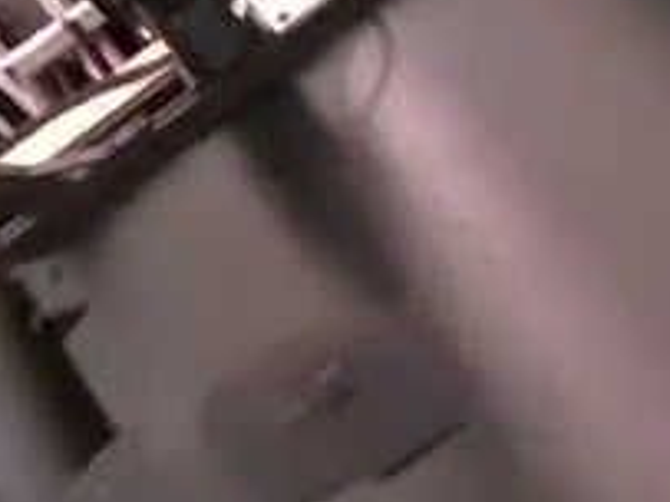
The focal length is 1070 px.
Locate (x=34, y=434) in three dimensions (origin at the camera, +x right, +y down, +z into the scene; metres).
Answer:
(-0.048, 0.031, 0.189)

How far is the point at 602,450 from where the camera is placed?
35.5 centimetres

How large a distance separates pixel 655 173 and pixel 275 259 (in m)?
0.21

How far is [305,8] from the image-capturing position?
28.38 inches

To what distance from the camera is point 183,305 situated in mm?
591

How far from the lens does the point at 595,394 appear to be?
0.38 metres

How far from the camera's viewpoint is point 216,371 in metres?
0.53

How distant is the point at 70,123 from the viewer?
0.82 metres

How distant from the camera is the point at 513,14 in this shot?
0.61 meters

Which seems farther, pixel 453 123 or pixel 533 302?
pixel 453 123

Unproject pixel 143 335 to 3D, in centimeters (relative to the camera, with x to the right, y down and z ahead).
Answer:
(-9.7, 4.6, 59.3)

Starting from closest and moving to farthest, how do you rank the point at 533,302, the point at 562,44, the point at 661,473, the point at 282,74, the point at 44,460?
1. the point at 44,460
2. the point at 661,473
3. the point at 533,302
4. the point at 562,44
5. the point at 282,74

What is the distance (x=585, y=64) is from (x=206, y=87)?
0.917 ft

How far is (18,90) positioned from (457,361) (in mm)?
2022

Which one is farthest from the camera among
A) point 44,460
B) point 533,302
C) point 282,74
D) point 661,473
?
point 282,74

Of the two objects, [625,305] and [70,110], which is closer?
[625,305]

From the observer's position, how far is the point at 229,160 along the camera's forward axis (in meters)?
0.68

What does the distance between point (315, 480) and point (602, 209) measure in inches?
12.76

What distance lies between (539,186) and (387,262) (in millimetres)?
80

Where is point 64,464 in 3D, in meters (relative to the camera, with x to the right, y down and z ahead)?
(-0.044, 0.036, 0.188)

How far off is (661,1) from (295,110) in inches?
9.36

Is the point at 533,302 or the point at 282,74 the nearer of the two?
the point at 533,302

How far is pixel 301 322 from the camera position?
51.7 cm
